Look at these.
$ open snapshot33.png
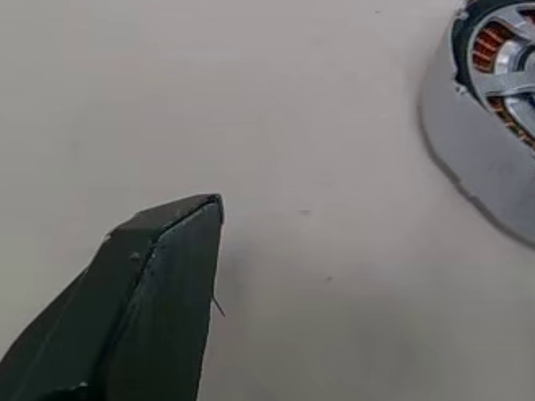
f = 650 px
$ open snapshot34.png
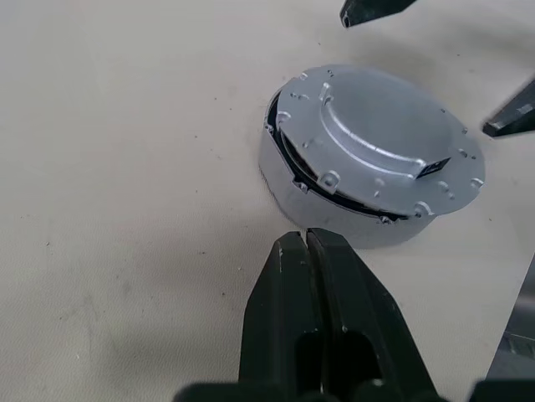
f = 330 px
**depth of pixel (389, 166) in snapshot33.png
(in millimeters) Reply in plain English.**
Around 183 mm.

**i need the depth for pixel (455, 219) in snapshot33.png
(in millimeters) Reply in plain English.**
177 mm.

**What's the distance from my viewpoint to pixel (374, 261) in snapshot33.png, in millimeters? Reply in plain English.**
Close to 161 mm.

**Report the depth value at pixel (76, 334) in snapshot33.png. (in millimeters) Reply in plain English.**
70 mm.

